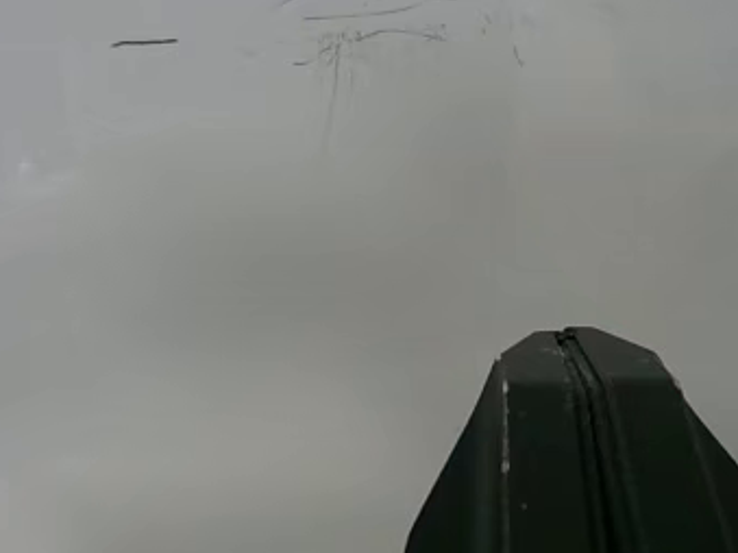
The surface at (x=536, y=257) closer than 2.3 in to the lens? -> Nope.
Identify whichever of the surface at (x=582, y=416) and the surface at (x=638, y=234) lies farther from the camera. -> surface at (x=638, y=234)
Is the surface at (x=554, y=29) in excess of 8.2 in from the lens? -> Nope.
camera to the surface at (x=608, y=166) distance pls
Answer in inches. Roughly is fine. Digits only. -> 5
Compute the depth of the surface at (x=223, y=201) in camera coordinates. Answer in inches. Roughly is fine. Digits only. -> 5
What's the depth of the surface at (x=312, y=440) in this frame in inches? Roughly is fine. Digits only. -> 5
